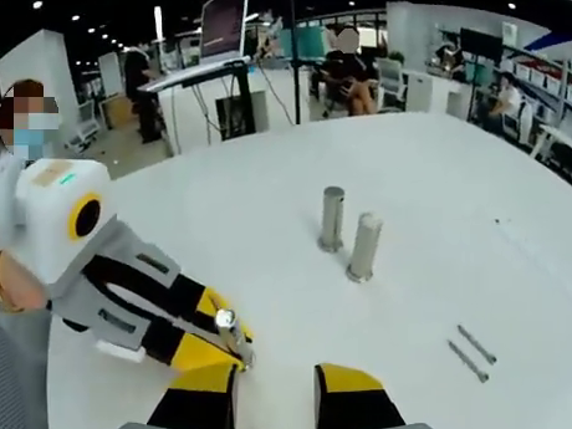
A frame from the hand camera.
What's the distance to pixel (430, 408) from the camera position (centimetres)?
13 centimetres
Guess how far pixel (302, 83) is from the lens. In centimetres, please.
195 centimetres
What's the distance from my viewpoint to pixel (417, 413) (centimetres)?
13 centimetres
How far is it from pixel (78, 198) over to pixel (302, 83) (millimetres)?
2138 millimetres
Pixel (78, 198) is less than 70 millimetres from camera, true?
no
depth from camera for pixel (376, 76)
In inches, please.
91 inches
